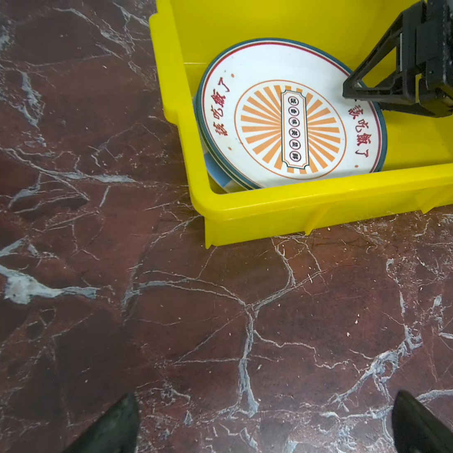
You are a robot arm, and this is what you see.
How much should the hand move up or down, in its own frame, to line up with the yellow bin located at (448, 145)?
3.3cm up
How far ahead of your fingertips is the yellow bin, counting only the way the gripper faces?
32.9cm
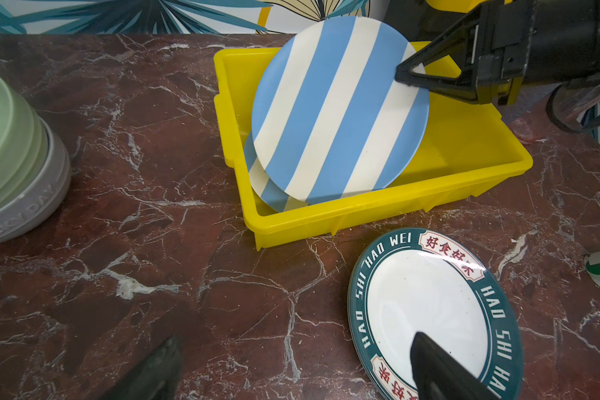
How much should the hand move up or down, in its own frame, to line up with the striped plate located at (339, 121)?
5.0cm up
How far ahead of your fingertips is the lettered plate located at (423, 285), counting only the way the gripper faces?
17.0cm
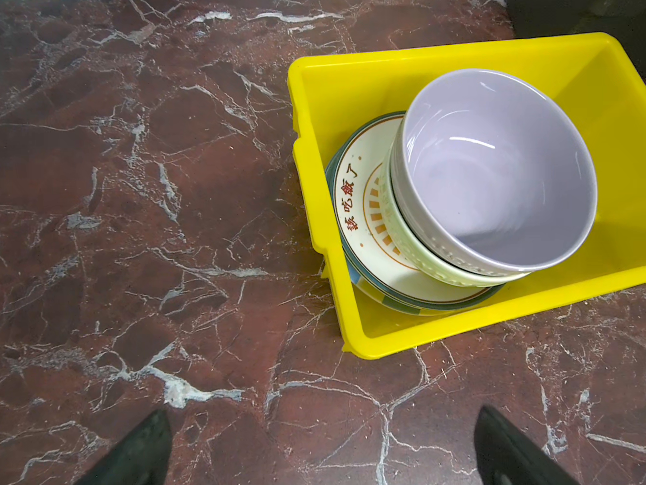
How much should the hand move up or down, in its own frame, to line up with the bowl located at (489, 159)?
1.2cm up
How far ahead of your fingertips is the bowl located at (489, 159), counting only the way the gripper faces?
23.3cm
